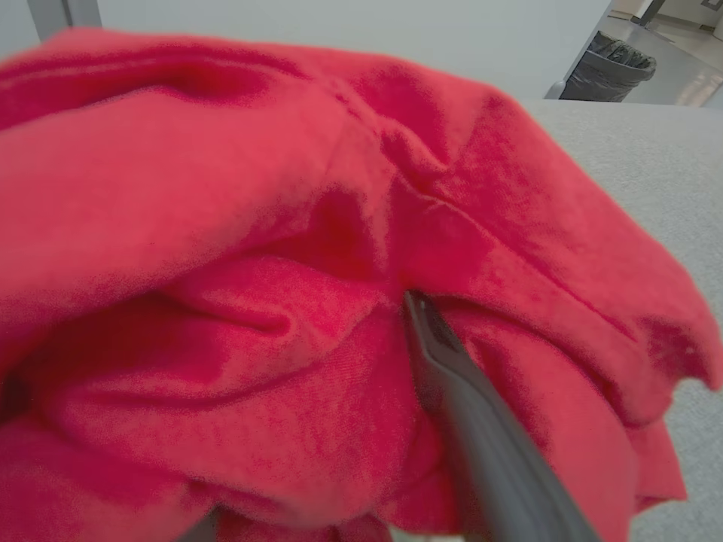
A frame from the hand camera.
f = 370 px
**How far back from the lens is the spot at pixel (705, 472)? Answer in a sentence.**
From the viewpoint of this photo, the spot at pixel (705, 472) is 17.3 centimetres away.

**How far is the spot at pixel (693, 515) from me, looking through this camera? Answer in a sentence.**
Looking through the camera, the spot at pixel (693, 515) is about 16.0 centimetres away.

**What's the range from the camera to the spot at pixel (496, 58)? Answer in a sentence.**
Relative to the camera, the spot at pixel (496, 58) sits at a depth of 80.7 centimetres.

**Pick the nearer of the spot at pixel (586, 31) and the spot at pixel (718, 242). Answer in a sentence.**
Between the spot at pixel (586, 31) and the spot at pixel (718, 242), the one that comes first in depth is the spot at pixel (718, 242).

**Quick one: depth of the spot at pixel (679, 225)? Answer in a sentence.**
In this image, the depth of the spot at pixel (679, 225) is roughly 29.9 centimetres.

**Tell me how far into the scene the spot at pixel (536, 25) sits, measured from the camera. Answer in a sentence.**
Judging by eye, the spot at pixel (536, 25) is 79.1 centimetres from the camera.

